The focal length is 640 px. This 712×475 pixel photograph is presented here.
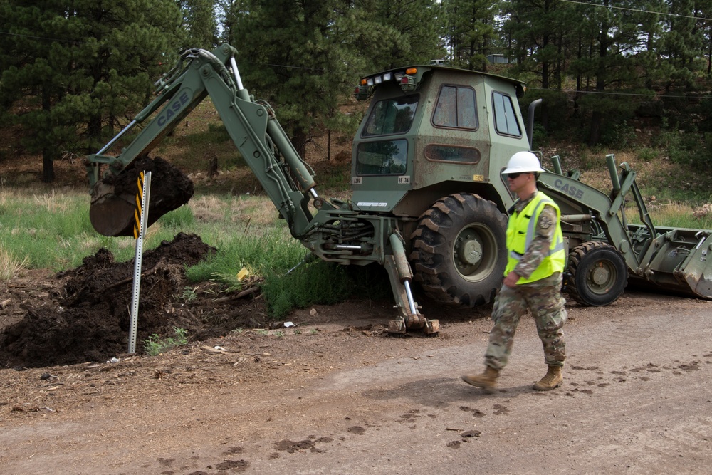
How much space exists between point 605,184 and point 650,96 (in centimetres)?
876

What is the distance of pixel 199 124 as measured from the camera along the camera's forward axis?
3972cm

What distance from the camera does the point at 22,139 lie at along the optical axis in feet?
84.2

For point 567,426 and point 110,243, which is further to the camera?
point 110,243

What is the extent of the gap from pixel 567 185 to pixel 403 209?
8.83 ft

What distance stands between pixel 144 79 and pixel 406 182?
20.0 m

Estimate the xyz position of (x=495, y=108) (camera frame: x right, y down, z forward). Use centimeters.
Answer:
(179, -165, 820)

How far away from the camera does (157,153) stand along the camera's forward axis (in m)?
34.0

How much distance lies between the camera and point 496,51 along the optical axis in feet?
139

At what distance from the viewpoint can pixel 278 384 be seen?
5480 mm

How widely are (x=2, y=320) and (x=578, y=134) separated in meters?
32.6

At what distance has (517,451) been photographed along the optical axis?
4.15 meters

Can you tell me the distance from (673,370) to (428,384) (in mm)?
2376

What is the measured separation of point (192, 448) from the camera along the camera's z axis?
413cm

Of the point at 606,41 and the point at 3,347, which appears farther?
the point at 606,41

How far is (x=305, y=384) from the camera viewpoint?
5504mm

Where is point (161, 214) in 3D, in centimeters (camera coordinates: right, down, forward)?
(-277, -32, 907)

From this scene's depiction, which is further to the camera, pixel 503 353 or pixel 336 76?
pixel 336 76

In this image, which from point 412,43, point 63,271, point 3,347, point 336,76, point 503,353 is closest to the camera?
point 503,353

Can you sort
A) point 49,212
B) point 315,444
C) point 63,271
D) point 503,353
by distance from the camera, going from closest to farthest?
point 315,444 → point 503,353 → point 63,271 → point 49,212

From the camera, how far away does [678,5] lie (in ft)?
113

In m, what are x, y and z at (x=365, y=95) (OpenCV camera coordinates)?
(0.13, -1.88, 8.48)

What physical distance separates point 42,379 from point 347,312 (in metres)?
3.60
